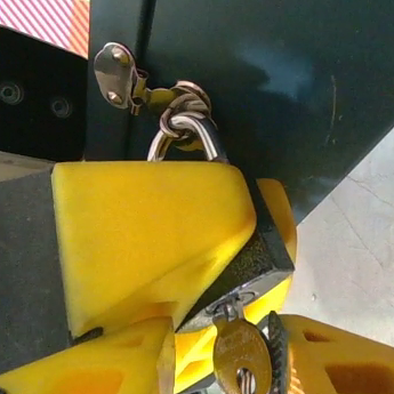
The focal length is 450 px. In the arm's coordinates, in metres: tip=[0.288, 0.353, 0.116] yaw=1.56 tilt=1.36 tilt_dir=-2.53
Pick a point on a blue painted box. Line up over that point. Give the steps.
Blue painted box: at (335, 9)
Where the gripper would land: (222, 339)
Error right in the image ≈ 0.045 m
Error up in the image ≈ 0.049 m
Image right, in the arm's axes = (cos(yaw), sin(yaw)) = (cos(1.56), sin(1.56)) = (0.011, 1.000)
Image up, in the arm's axes = (-sin(yaw), cos(yaw)) = (-1.000, 0.011)
Move = error right × image right + error up × image up = 0.045 × (0.011, 1.000) + 0.049 × (-1.000, 0.011) = (-0.049, 0.046) m
Goal = tip + move = (0.288, 0.353) + (-0.049, 0.046) = (0.239, 0.399) m
Distance to move = √((-0.049)² + 0.046²) = 0.067 m
Lined up before the move (within 0.02 m)? 0.067 ≥ 0.02, so no
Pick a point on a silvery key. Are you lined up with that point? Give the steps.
Silvery key: at (241, 358)
Where the gripper would land: (222, 339)
Error right in the image ≈ 0.005 m
Error up in the image ≈ -0.004 m
Image right, in the arm's axes = (cos(yaw), sin(yaw)) = (cos(1.56), sin(1.56)) = (0.011, 1.000)
Image up, in the arm's axes = (-sin(yaw), cos(yaw)) = (-1.000, 0.011)
Move = error right × image right + error up × image up = 0.005 × (0.011, 1.000) + (-0.004) × (-1.000, 0.011) = (0.004, 0.005) m
Goal = tip + move = (0.288, 0.353) + (0.004, 0.005) = (0.292, 0.358) m
Distance to move = √(0.004² + 0.005²) = 0.006 m
Lined up (within 0.02 m)? 0.006 < 0.02, so yes
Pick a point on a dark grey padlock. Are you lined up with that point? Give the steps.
Dark grey padlock: at (269, 251)
Where the gripper would land: (222, 339)
Error right in the image ≈ 0.019 m
Error up in the image ≈ 0.014 m
Image right, in the arm's axes = (cos(yaw), sin(yaw)) = (cos(1.56), sin(1.56)) = (0.011, 1.000)
Image up, in the arm's axes = (-sin(yaw), cos(yaw)) = (-1.000, 0.011)
Move = error right × image right + error up × image up = 0.019 × (0.011, 1.000) + 0.014 × (-1.000, 0.011) = (-0.014, 0.019) m
Goal = tip + move = (0.288, 0.353) + (-0.014, 0.019) = (0.274, 0.372) m
Distance to move = √((-0.014)² + 0.019²) = 0.024 m
Lined up (within 0.02 m)? 0.024 ≥ 0.02, so no
